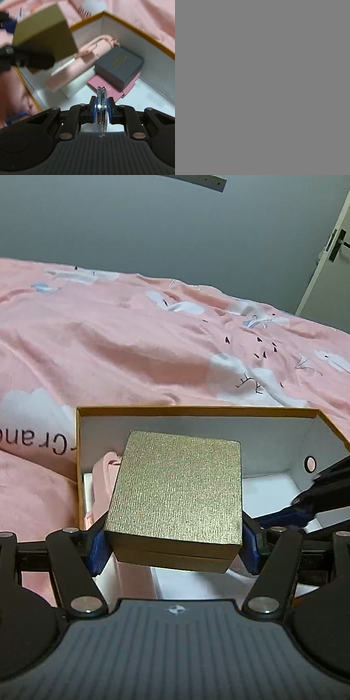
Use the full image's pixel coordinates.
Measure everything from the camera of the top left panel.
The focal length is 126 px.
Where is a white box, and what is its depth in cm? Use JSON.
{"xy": [75, 88], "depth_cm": 25.6}
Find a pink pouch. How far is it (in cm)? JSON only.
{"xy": [88, 52], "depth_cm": 23.0}
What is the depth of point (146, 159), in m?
0.04
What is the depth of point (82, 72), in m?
0.25
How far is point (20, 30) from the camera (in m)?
0.11
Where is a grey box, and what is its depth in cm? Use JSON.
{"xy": [119, 66], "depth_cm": 24.2}
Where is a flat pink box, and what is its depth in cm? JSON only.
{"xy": [113, 89], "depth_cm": 25.2}
